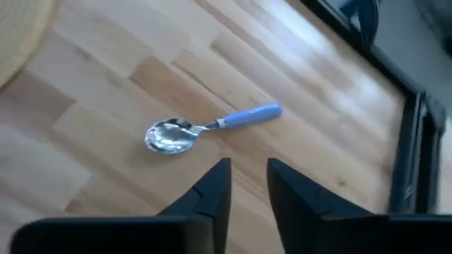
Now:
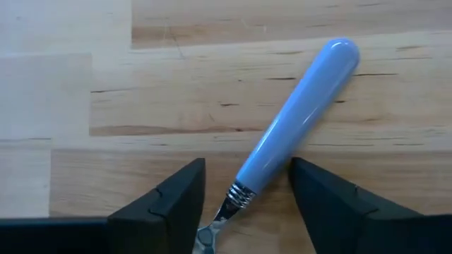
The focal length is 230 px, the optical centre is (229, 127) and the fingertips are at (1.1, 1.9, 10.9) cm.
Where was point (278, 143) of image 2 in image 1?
[243, 119]
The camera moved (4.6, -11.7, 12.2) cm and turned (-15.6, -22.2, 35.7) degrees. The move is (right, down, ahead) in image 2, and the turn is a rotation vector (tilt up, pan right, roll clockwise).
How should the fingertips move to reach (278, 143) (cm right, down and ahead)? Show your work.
Match in image 1: (243, 119)
Lens distortion: small
Without the rotation = (243, 119) rotated by (15.6, 22.2, -35.7) degrees = (307, 16)
Disparity in y = 16 − 143 = -127 px
Pixels from centre = 16 − 127 = -111 px
Depth = (focal length × move down − pixels from centre × move ahead) / disparity = (230 × (-11.7) − (-111) × 12.2) / (-127) = (-2691 − (-1354.2)) / (-127) = -1336.8 / (-127) = 10.5 cm
Right of the camera = (x − centre x) × depth / focal length = (278 − 229) × 10.5 / 230 = 2.2 cm
Down from the camera = (y − centre y) × depth / focal length = (143 − 127) × 10.5 / 230 = 0.7 cm
From the fingertips = (right, down, depth) − fingertips = (2.2, 0.7, 10.5) − (1.1, 1.9, 10.9) = (1.1, -1.2, -0.4) cm
If I closed now, would that point be between the fingertips? maybe
